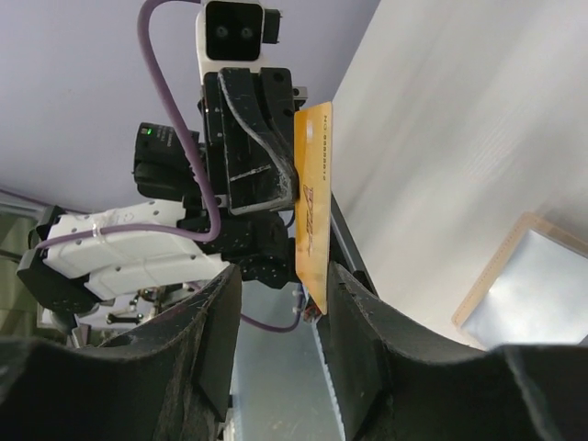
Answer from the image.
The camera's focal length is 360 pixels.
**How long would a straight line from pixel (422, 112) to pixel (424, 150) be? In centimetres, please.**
4.8 centimetres

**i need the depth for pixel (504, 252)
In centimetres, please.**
26.2 centimetres

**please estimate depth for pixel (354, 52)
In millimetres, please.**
639 millimetres

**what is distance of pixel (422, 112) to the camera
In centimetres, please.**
40.2 centimetres

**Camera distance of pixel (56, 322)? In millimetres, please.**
596 millimetres

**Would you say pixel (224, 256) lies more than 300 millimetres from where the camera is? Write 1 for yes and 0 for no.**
1

